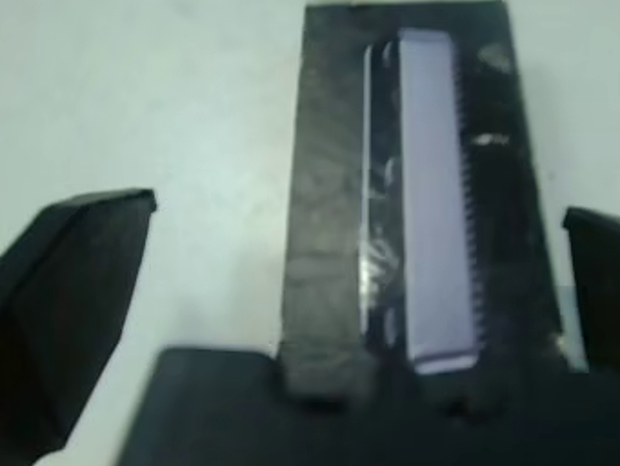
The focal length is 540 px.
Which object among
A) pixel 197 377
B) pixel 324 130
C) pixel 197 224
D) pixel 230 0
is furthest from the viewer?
pixel 230 0

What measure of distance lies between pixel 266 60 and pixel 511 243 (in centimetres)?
10.4

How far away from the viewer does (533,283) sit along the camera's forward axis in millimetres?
96

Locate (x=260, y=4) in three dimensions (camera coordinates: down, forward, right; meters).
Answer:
(-0.076, 0.185, -0.016)

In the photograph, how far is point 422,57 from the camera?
129 mm

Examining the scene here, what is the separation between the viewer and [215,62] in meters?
0.174

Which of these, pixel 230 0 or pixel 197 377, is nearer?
pixel 197 377

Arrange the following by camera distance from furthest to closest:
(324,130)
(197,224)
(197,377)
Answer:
(197,224) → (324,130) → (197,377)

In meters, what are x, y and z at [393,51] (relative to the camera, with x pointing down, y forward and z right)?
(-0.044, 0.131, 0.020)

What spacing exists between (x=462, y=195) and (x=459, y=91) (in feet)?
0.095

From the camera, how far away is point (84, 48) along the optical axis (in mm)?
183

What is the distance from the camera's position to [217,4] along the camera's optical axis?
7.36 inches

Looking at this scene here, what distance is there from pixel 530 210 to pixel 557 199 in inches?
1.46

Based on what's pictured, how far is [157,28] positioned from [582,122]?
0.137m

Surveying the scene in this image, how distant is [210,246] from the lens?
0.141 m

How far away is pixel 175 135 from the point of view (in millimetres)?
161

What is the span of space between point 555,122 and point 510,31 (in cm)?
3.2

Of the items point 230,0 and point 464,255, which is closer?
point 464,255

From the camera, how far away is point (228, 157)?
15.5cm

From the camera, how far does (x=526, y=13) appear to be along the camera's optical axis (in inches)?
6.69

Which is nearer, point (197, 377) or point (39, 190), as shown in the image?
point (197, 377)

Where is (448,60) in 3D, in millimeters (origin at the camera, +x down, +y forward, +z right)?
(-41, 128, 33)

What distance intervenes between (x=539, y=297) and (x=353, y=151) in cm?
4.9
